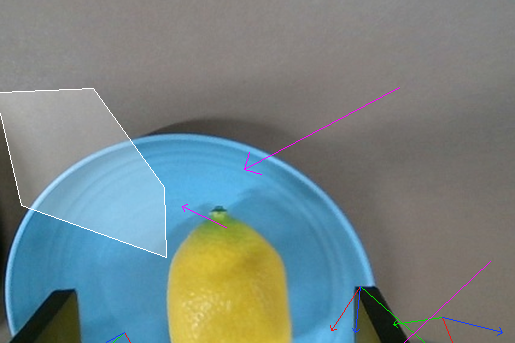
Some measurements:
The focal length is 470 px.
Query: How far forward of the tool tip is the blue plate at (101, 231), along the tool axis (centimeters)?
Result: About 8.6 centimetres along the axis.
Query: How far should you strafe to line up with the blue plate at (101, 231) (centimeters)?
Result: 6.7 centimetres left, more or less.
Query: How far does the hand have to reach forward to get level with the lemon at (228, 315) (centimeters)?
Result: 3.3 centimetres or so.
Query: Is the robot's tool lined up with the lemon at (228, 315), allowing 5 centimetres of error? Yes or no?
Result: yes
